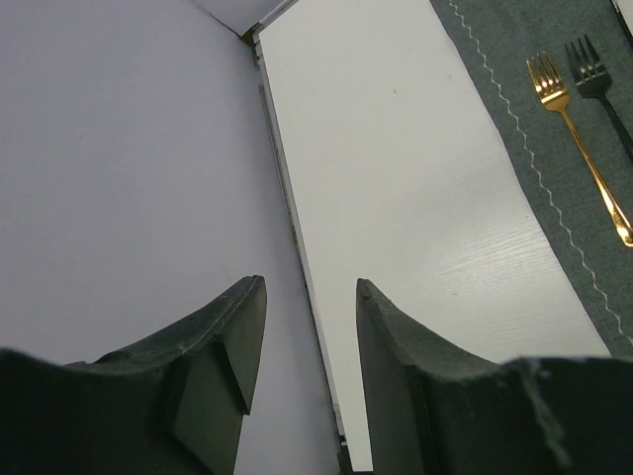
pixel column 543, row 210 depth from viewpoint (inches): 16
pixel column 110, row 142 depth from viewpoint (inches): 17
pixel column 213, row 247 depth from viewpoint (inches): 19
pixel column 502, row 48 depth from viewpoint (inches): 17
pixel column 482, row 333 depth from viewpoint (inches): 16
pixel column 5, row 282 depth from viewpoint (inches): 12
